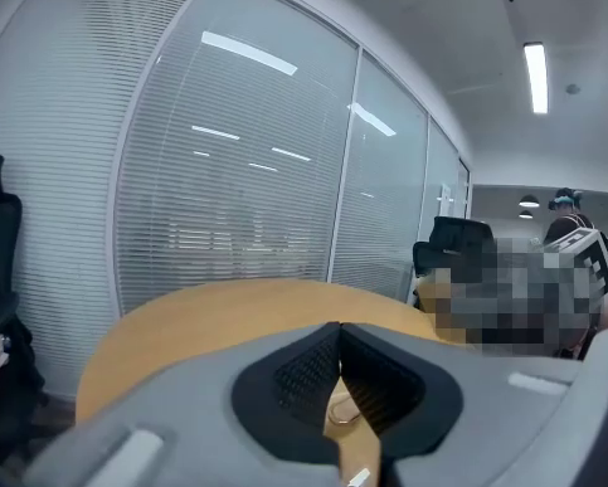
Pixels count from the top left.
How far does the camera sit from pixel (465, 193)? about 255.6 centimetres
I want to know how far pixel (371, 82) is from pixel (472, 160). about 307.4 centimetres
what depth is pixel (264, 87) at about 79.2 centimetres
